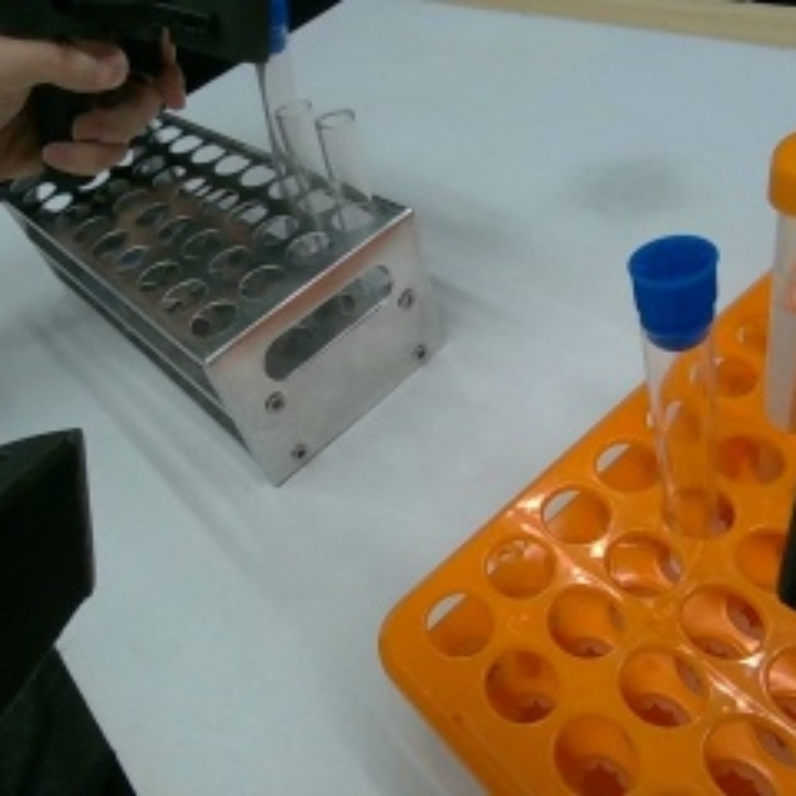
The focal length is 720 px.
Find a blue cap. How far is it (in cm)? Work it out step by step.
Pixel: (674, 260)
Opposite edges: (673, 237), (673, 349)
Apparent span = 349 − 237 = 112 px
Physical span ≈ 2.3 cm
Depth = focal length × physical span ÷ apparent span = 720 × 2.3 ÷ 112 = 14.8 cm
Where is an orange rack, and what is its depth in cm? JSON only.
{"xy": [601, 655], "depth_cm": 18.3}
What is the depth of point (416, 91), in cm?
51.2
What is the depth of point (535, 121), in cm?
44.3
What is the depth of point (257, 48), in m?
0.27
